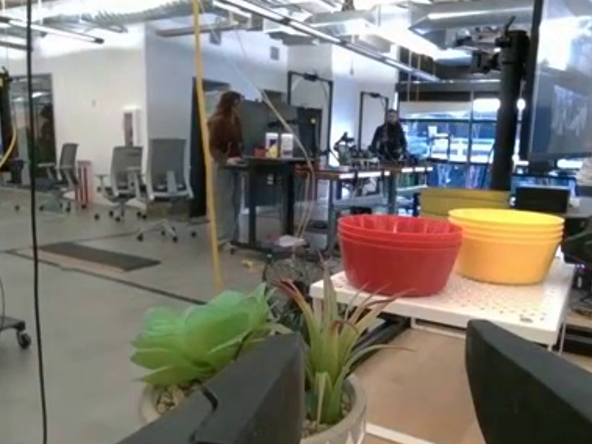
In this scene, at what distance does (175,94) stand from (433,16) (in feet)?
9.814

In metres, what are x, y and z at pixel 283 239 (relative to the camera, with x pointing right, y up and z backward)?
(-0.104, -0.168, -4.645)

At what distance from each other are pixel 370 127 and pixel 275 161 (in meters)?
1.471

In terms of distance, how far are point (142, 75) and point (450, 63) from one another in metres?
3.398

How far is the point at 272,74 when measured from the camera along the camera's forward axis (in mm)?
5746

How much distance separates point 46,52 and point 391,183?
421.5cm

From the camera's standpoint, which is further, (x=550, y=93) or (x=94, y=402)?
(x=94, y=402)

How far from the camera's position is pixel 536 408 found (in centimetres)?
7.2

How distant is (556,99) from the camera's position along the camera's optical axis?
109.0cm

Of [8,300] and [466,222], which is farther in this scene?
[8,300]

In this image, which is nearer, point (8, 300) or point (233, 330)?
point (233, 330)

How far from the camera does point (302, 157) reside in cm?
475.1

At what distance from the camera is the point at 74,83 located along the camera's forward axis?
6089 mm

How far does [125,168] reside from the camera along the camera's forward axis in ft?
19.855

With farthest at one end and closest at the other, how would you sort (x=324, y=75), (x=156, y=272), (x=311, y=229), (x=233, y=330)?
(x=324, y=75), (x=311, y=229), (x=156, y=272), (x=233, y=330)

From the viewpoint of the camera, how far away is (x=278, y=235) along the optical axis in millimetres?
4938

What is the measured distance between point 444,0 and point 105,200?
4.382m

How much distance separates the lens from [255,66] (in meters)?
5.755

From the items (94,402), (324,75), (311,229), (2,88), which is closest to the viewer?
(94,402)

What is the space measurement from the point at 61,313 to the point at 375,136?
335.7 cm

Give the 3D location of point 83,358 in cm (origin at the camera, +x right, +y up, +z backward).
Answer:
(-107.3, -69.6, -260.7)

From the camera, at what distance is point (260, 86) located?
5768 mm

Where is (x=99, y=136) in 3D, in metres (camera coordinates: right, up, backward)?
(-2.277, 0.983, -6.130)
